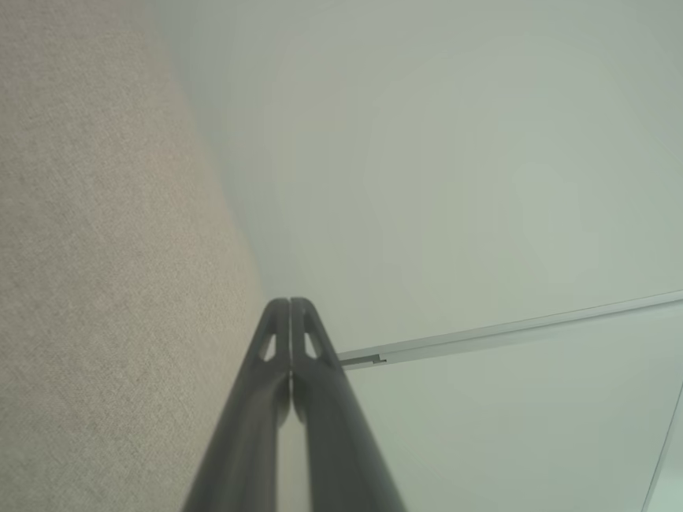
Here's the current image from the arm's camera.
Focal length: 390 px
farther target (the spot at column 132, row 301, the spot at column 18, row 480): spot at column 132, row 301
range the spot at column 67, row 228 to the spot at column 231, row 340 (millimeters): 194
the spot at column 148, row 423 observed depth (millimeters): 214
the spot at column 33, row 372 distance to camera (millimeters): 152
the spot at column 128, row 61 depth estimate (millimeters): 304
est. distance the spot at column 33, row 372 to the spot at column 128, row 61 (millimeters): 263
